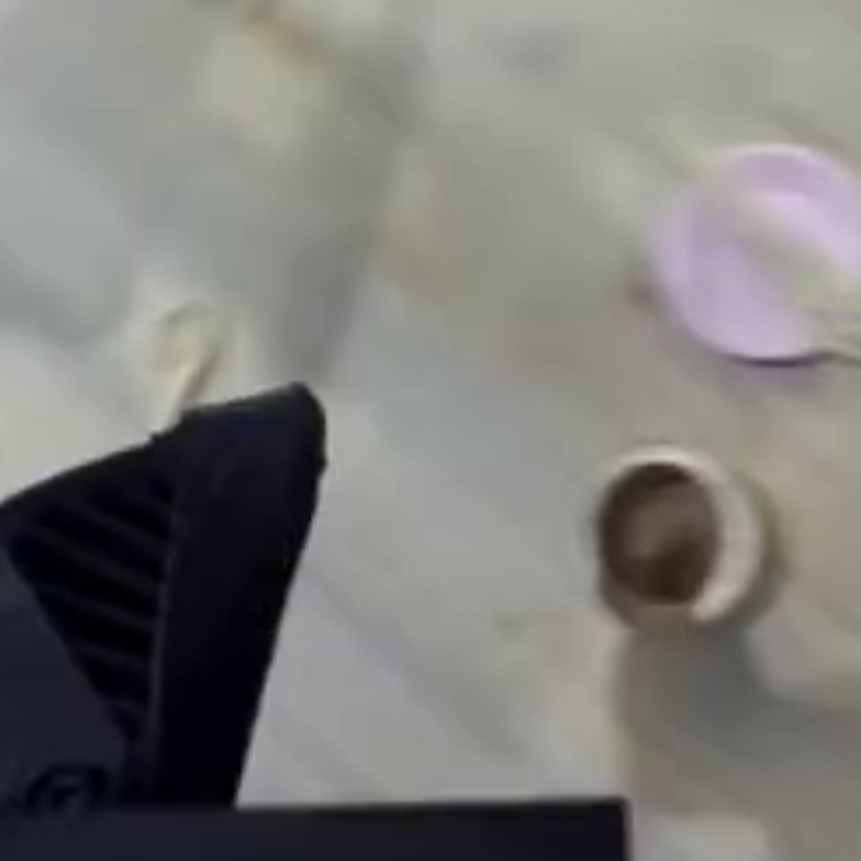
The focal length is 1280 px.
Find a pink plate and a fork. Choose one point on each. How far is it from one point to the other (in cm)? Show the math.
Pink plate: at (740, 264), depth ~ 46.2 cm
Fork: at (831, 313), depth ~ 44.4 cm
Gap in the image plane ~ 3.5 cm
Depth gap = 46.2 - 44.4 = 1.8 cm
Total distance = sqrt(gap in the image plane**2 + depth gap**2) = sqrt(3.5**2 + 1.8**2) = 3.9 cm
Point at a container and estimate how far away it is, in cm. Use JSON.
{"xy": [673, 540], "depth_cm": 40.3}
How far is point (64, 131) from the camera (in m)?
0.533
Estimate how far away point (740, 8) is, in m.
0.488
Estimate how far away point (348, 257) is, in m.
0.497
